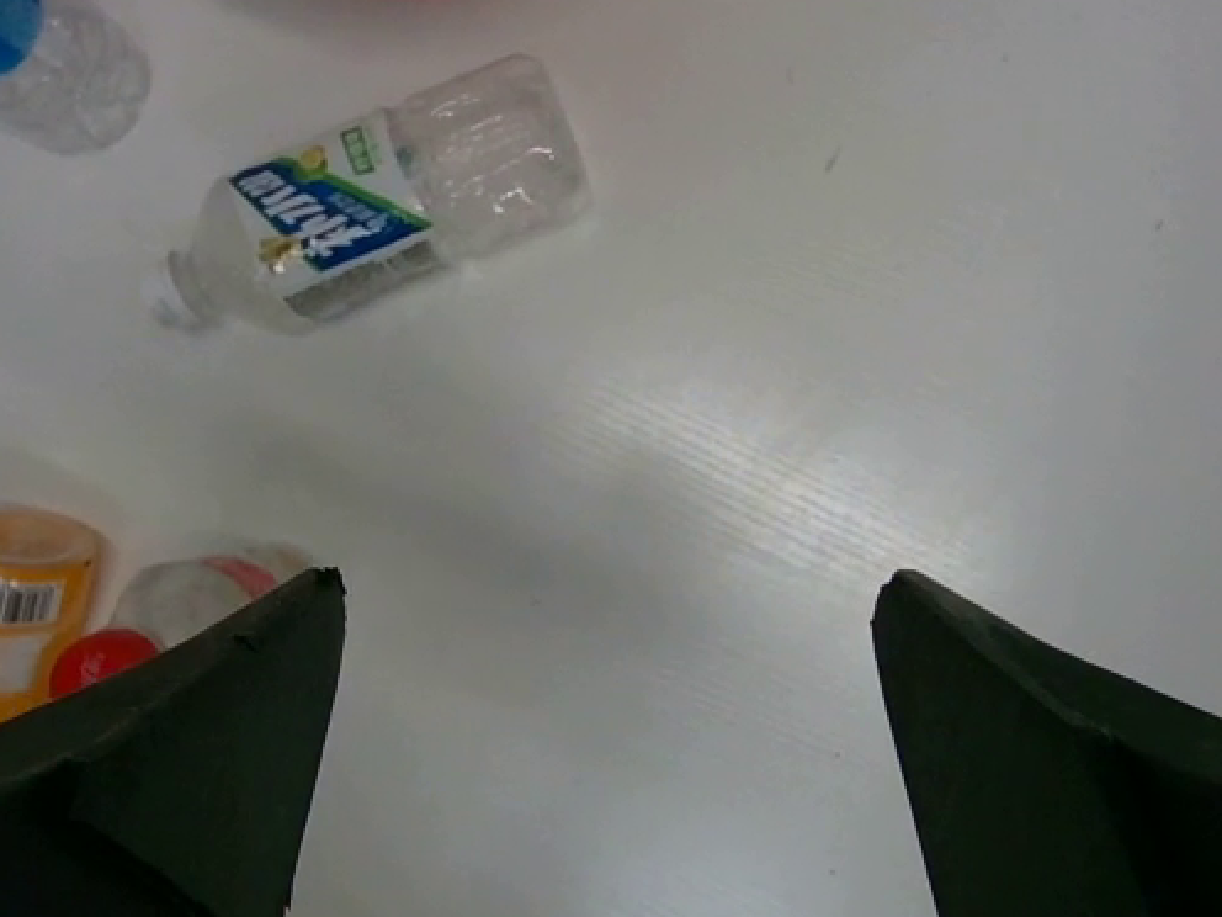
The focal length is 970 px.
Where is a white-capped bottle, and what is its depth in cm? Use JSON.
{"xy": [420, 188], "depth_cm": 39.1}
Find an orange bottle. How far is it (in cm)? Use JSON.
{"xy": [8, 573], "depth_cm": 39.5}
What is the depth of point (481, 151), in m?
0.392
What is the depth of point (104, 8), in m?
0.459
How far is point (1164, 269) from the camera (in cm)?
44.7
